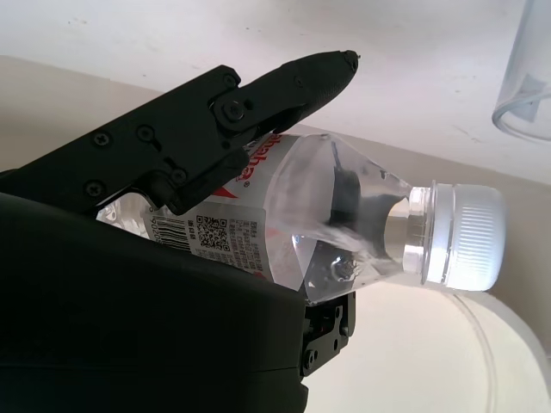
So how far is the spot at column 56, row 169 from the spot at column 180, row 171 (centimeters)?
2.4 centimetres
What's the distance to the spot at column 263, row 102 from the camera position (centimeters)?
8.9 centimetres
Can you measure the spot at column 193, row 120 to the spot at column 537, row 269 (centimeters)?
79.0 centimetres
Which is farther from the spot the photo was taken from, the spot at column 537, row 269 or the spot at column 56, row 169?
the spot at column 537, row 269
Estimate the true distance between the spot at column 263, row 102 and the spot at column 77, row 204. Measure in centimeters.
5.0 centimetres
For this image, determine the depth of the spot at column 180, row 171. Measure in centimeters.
7.8 centimetres
